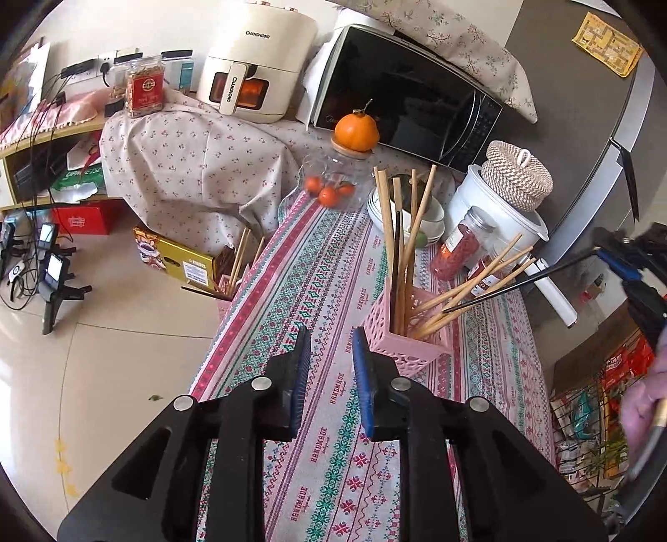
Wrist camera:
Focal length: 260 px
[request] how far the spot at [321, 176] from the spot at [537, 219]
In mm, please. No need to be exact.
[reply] 506 millimetres
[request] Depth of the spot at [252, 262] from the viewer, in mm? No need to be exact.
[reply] Maybe 641 millimetres.
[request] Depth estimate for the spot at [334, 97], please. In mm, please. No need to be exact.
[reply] Roughly 451 millimetres from the viewpoint.
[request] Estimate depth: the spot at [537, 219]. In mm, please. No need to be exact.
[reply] Somewhere near 452 millimetres.
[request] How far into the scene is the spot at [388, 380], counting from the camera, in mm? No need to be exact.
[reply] The depth is 86 millimetres.
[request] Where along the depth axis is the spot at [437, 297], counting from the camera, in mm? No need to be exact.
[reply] That's 284 millimetres.
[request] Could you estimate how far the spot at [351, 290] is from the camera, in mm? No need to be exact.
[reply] Close to 393 millimetres.
